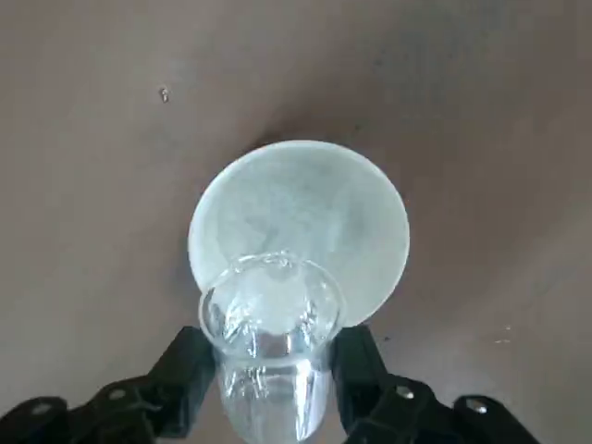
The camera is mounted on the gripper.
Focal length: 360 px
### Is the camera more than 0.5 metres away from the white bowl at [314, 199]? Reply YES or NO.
NO

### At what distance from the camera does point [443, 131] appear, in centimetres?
22.3 centimetres, roughly.

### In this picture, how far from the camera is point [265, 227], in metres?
That's 0.230 metres.

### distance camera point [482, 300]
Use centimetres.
Roughly 27.1 centimetres.

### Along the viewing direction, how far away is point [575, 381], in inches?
Approximately 12.3 inches.

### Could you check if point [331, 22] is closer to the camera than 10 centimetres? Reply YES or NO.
NO

